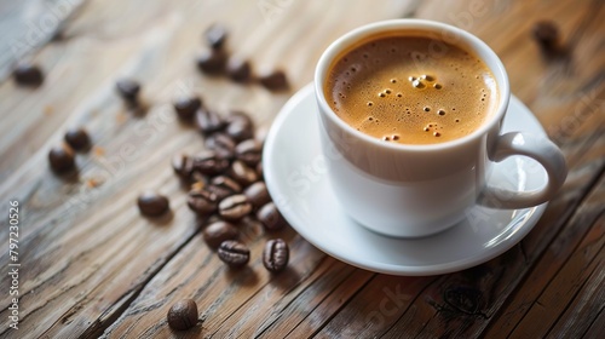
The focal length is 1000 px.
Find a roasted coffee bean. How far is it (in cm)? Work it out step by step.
Pixel: (209, 162)
Edges: (192, 160), (228, 166)
Apparent size = √((228 − 192)² + (166 − 160)²) = 36 px
Physical size ≈ 1.6 cm
Distance from the camera = focal length × physical size / apparent size = 1000 × 1.6 / 36 = 44.4 cm
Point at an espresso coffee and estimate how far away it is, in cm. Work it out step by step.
Pixel: (410, 88)
Edges: (326, 82), (497, 96)
Apparent size = √((497 − 326)² + (96 − 82)²) = 172 px
Physical size ≈ 6.9 cm
Distance from the camera = focal length × physical size / apparent size = 1000 × 6.9 / 172 = 40.1 cm
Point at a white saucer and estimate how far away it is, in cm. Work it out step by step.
Pixel: (367, 245)
Edges: (265, 177), (531, 228)
Apparent size = √((531 − 265)² + (228 − 177)²) = 271 px
Physical size ≈ 11.2 cm
Distance from the camera = focal length × physical size / apparent size = 1000 × 11.2 / 271 = 41.3 cm
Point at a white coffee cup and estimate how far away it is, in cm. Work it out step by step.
Pixel: (428, 167)
Edges: (322, 136), (564, 177)
Apparent size = √((564 − 322)² + (177 − 136)²) = 245 px
Physical size ≈ 9.5 cm
Distance from the camera = focal length × physical size / apparent size = 1000 × 9.5 / 245 = 38.8 cm
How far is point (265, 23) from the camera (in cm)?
52.2
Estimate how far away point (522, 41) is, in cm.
50.0
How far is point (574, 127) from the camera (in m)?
0.462
